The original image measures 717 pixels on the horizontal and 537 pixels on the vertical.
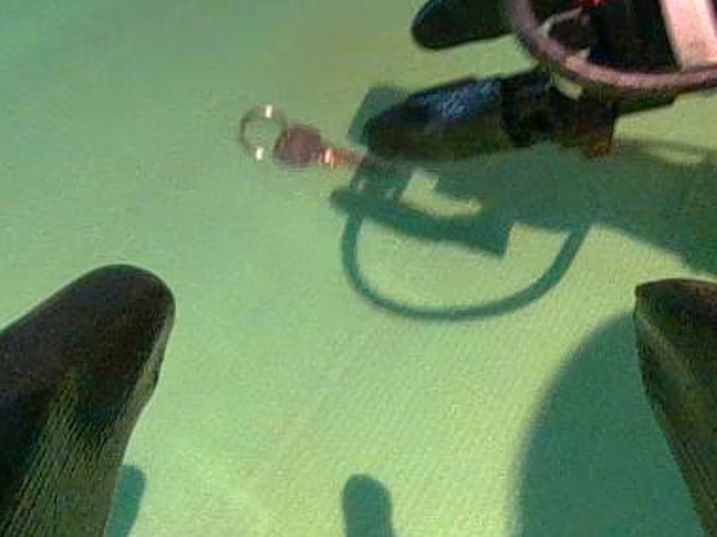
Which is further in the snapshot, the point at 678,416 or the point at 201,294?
the point at 201,294

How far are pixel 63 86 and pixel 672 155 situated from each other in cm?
26.6

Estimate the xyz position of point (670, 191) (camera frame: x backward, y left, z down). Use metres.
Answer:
(-0.319, -0.128, -0.031)

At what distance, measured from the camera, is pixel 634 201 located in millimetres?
314

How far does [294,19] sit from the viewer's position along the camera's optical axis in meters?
0.374

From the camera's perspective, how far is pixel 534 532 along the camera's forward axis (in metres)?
0.221

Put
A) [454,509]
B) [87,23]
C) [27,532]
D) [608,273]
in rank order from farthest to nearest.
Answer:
1. [87,23]
2. [608,273]
3. [454,509]
4. [27,532]

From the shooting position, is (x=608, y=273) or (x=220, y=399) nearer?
(x=220, y=399)

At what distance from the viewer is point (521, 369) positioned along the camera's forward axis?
0.841ft

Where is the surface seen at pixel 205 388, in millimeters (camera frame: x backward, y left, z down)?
(-238, 48, 37)

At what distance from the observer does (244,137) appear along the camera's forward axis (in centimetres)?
31.4

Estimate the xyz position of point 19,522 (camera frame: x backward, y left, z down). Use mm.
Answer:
(-63, 28, 21)

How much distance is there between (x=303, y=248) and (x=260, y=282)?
23mm

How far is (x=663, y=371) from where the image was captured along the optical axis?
96 millimetres

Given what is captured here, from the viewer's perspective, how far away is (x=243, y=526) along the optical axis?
21.2 cm

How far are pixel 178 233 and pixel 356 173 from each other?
0.247 feet

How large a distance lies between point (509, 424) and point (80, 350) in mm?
187

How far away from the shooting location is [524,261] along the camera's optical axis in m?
0.287

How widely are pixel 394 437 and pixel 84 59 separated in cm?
22.4

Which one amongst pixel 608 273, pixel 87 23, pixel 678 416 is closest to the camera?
pixel 678 416

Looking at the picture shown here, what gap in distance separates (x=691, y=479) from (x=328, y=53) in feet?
0.977

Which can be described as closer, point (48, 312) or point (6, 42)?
point (48, 312)

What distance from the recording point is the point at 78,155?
0.981 ft
